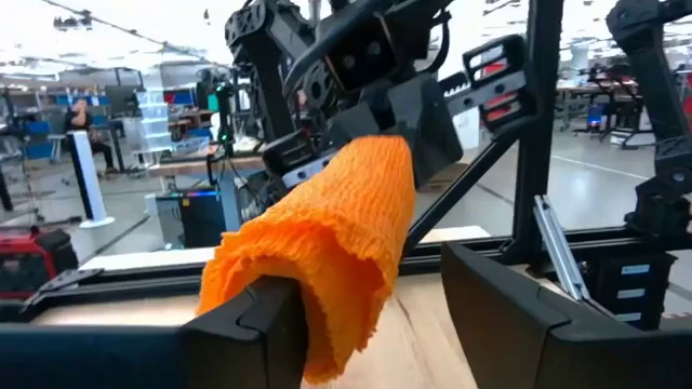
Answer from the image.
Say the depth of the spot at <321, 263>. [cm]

8.5 cm from the camera.

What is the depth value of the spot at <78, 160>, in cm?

352.0 cm, roughly.

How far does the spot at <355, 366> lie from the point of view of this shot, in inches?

Roughly 14.3 in from the viewpoint.

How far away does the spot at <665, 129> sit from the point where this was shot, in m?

Maybe 0.550 m.

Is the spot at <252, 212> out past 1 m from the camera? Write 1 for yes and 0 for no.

1

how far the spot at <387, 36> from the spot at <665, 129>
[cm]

About 57.9 cm, straight-line.

